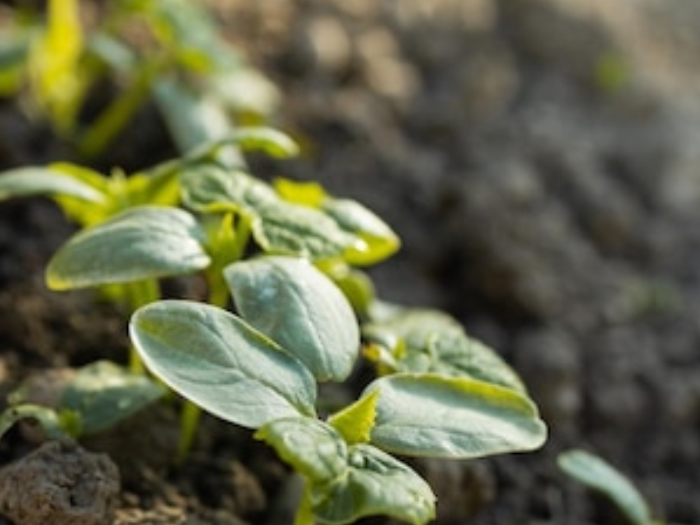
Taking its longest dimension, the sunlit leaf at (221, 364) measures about 4.0 centimeters.
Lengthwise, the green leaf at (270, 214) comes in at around 4.2 centimeters.
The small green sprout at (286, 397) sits 38.5 centimeters from the camera.
